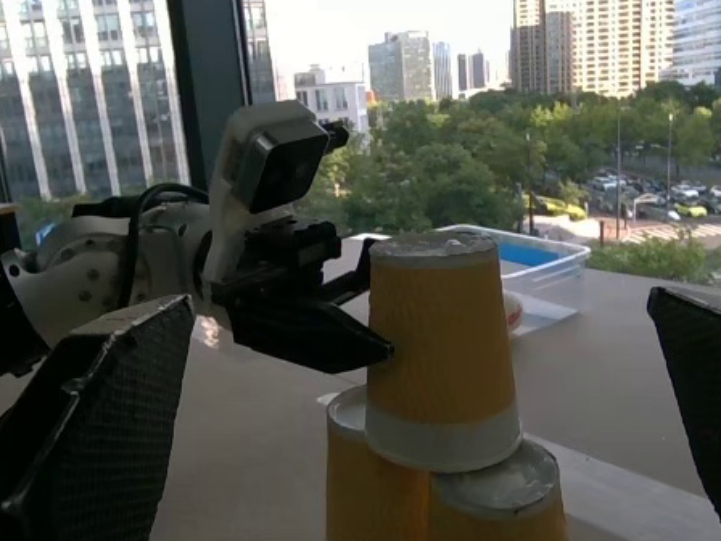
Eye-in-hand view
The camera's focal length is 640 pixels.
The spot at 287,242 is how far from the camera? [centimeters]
Around 31.1 cm

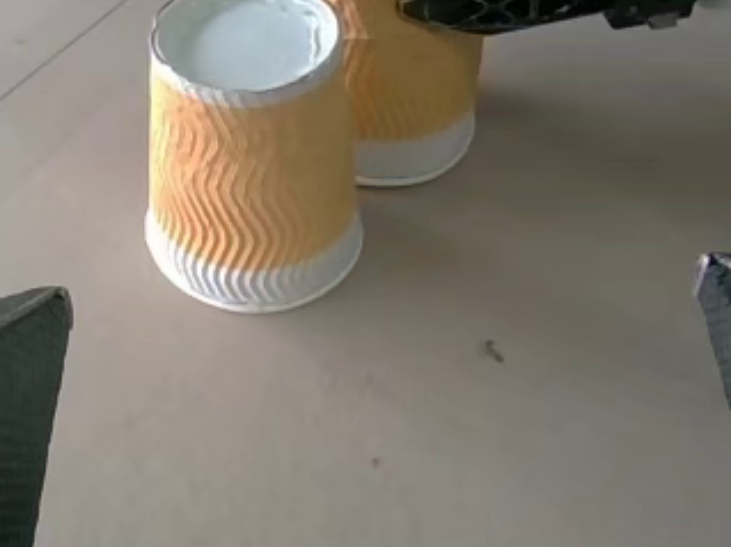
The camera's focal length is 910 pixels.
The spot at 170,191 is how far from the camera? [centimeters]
Around 27.4 cm

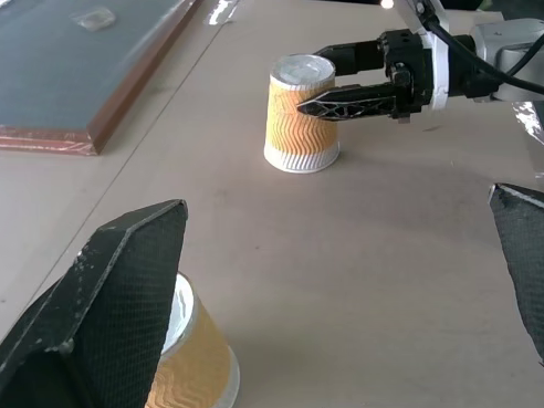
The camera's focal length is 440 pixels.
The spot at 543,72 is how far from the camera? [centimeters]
Around 29.4 cm

